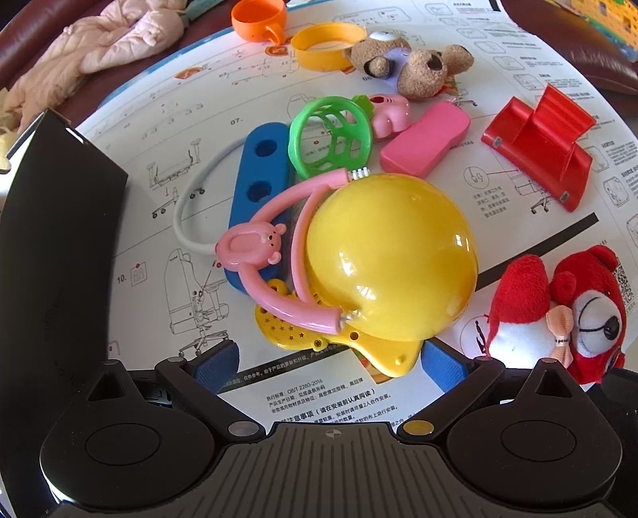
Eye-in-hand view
In camera coordinates, the yellow dome toy at (393, 259) has a depth of one hundred twenty-four millimetres.
The camera is separated from the spot at (503, 138) by one hundred ninety-four millimetres.
The range from the camera to the white instruction sheet at (207, 80) is two hundred seventy-two millimetres.
Looking through the camera, the blue holed block at (259, 191) is about one hundred ninety-six millimetres away.
Comparing the pink looped toy at (255, 248) with the spot at (115, 198), the nearer to the camera is the pink looped toy at (255, 248).
Given the spot at (192, 144) and the spot at (232, 323), the farther one from the lens is the spot at (192, 144).
The spot at (246, 207) lies at roughly one hundred eighty-seven millimetres from the camera.
